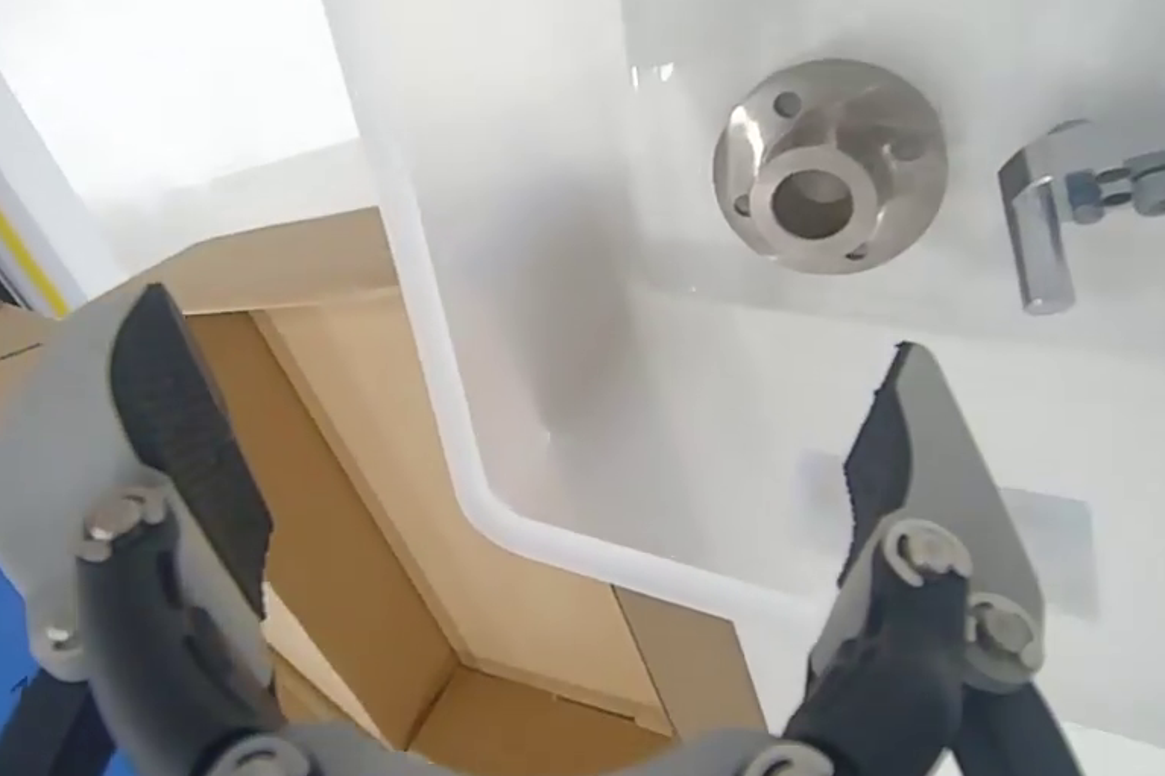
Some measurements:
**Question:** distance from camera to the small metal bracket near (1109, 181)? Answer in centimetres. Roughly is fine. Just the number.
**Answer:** 14

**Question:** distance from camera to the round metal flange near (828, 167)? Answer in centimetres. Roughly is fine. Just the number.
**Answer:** 17

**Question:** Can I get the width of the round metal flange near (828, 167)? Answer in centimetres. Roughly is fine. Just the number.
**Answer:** 5

